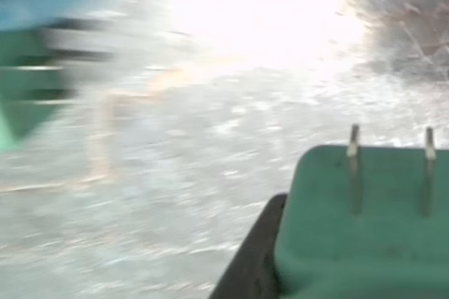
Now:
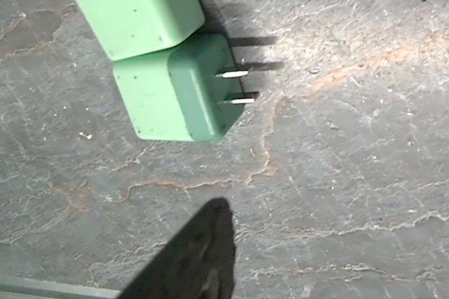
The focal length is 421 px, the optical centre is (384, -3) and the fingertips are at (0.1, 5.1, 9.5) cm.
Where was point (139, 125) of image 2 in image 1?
out of view
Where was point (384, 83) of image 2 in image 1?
[241, 89]
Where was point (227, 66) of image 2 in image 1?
[27, 56]
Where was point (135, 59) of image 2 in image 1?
out of view
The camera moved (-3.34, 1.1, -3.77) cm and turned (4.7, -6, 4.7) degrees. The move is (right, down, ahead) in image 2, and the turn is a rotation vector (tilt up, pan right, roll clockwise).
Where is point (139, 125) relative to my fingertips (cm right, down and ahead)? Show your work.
In image 1: out of view, so can't triangulate
Depth ≈ 19.7 cm
Right of the camera ≈ -11.5 cm
Down from the camera ≈ 5.6 cm
From the fingertips = (right, down, depth) - fingertips = (-11.5, 5.6, 19.7) - (0.1, 5.1, 9.5) = (-11.6, 0.5, 10.2) cm
Would closing now pinch that exact spot? no
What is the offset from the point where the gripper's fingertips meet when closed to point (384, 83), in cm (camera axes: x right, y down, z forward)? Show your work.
In image 1: (241, 89)
Lens distortion: small
With the camera's turn undone = (241, 89) rotated by (-4.7, 6, -4.7) degrees = (295, 132)
Shift in x = 295 - 384 = -89 px
Pixels from centre = 295 - 384 = -89 px
Depth = (focal length · move right - pixels from centre · move ahead) / shift = (421 · (-3.34) - (-89) · (-3.77)) / (-89) = (-1406.14 - 335.53) / (-89) = -1741.67 / (-89) = 19.6 cm
Right of the camera ≈ 0.0 cm
Down from the camera ≈ 3.8 cm
From the fingertips = (right, down, depth) - fingertips = (0.0, 3.8, 19.6) - (0.1, 5.1, 9.5) = (-0.1, -1.3, 10.1) cm
Would closing now pinch that exact spot? no
